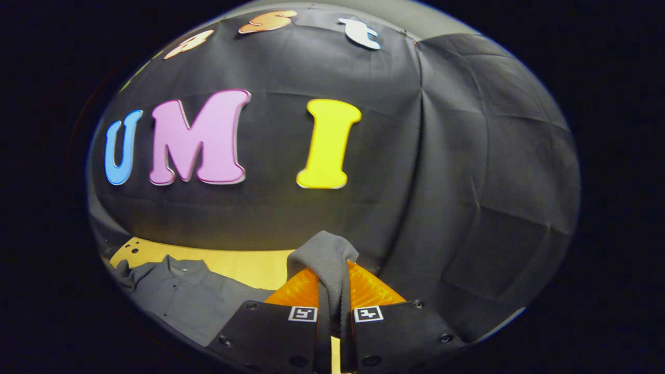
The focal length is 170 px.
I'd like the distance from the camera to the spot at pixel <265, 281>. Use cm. 40.1
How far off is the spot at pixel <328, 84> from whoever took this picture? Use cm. 42.8
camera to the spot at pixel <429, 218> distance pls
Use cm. 52.9
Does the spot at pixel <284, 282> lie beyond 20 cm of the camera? yes
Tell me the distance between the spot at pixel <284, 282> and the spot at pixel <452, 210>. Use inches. 23.9
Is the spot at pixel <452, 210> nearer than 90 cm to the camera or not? yes
